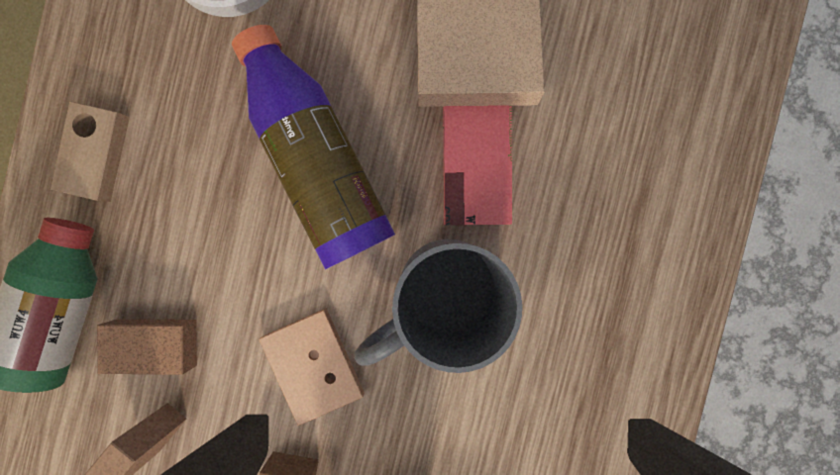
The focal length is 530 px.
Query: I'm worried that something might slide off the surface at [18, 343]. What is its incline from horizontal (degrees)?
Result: 17
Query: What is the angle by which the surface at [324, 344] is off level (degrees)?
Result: 0
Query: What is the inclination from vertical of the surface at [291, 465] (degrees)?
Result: 0
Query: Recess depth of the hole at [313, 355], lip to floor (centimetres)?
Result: 0.4
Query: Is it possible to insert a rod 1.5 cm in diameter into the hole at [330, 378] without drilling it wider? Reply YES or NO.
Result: NO
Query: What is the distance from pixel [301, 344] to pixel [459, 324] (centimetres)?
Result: 11.4
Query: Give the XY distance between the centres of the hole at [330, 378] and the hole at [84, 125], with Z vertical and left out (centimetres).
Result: 24.8
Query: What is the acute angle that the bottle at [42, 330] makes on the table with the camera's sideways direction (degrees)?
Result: 72
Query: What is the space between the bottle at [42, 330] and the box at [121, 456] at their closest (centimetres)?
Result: 6.1
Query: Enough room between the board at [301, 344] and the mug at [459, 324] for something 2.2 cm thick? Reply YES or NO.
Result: YES
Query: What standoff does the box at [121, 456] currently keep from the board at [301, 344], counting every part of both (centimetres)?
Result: 7.6
